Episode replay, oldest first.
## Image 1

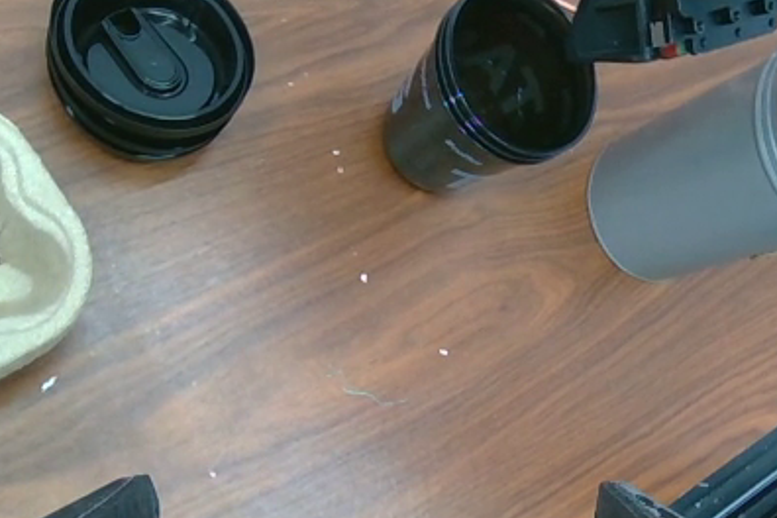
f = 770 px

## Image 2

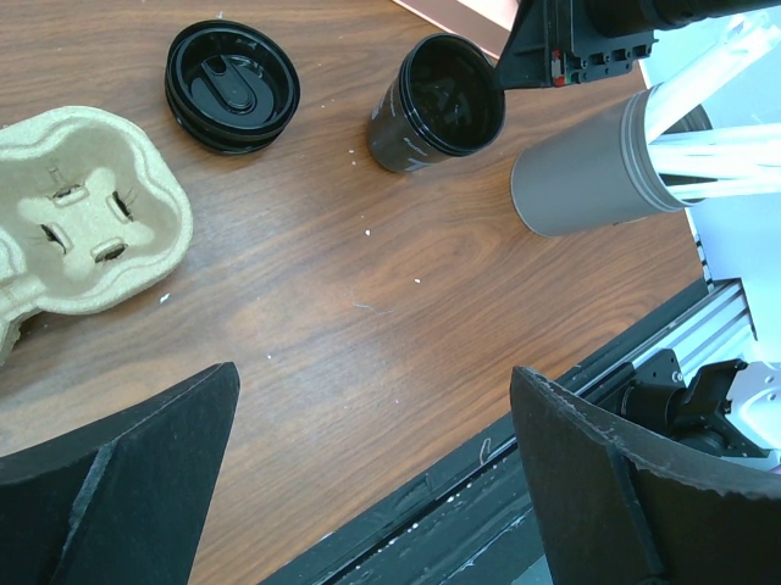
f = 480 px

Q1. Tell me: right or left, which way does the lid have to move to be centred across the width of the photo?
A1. right

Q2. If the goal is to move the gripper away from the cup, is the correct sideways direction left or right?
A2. left

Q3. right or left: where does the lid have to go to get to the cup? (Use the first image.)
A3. right

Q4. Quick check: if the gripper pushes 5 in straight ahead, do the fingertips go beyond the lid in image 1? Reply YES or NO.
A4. NO

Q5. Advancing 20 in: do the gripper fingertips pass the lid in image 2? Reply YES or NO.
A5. YES

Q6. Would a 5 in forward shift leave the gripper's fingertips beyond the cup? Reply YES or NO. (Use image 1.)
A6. NO

